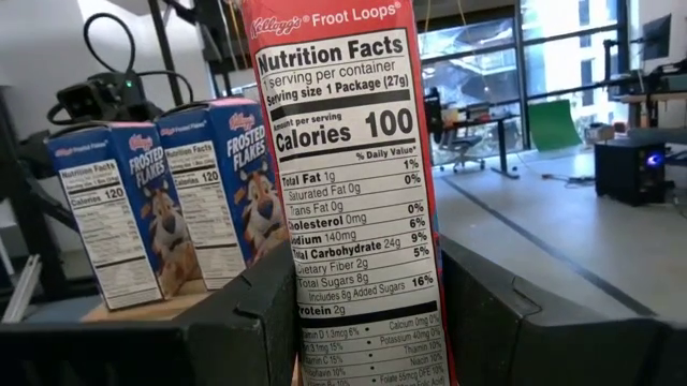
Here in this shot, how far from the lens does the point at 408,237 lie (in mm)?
80

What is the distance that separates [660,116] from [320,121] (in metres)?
4.339

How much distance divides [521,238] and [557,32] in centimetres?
305.3

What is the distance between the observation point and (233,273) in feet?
0.747

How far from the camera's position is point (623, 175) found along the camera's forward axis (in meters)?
2.942

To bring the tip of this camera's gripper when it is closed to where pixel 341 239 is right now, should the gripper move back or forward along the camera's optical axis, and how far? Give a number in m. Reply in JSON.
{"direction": "back", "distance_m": 0.030}

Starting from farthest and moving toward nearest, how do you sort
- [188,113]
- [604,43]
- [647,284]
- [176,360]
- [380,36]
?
1. [604,43]
2. [647,284]
3. [188,113]
4. [380,36]
5. [176,360]

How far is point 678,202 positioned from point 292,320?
381.0 cm

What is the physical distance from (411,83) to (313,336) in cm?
6.2

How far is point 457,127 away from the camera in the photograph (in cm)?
444.5

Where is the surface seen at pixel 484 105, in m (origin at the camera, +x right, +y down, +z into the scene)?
(1.879, -1.107, 4.497)

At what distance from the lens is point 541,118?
4470 millimetres

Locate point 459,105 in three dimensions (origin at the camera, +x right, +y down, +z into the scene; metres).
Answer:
(1.577, -1.120, 4.556)

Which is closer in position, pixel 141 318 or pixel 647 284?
pixel 141 318

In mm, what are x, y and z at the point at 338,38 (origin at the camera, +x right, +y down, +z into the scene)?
(0, -33, 75)

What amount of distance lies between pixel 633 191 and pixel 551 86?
198.9cm

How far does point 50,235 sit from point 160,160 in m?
0.683

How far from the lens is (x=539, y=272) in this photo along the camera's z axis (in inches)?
83.51

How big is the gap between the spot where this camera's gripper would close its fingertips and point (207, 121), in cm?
14.1

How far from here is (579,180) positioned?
3730 millimetres

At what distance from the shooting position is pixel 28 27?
209.3cm

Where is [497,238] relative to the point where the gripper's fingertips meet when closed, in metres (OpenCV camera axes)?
(1.216, 0.353, 2.587)

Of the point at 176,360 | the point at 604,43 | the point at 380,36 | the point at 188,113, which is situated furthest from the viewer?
the point at 604,43

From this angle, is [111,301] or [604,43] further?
[604,43]

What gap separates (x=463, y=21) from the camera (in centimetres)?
426.5

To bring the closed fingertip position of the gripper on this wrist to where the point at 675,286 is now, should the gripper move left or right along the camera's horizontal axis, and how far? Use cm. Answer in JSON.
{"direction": "right", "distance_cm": 171.4}

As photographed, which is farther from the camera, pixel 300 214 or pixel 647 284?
pixel 647 284
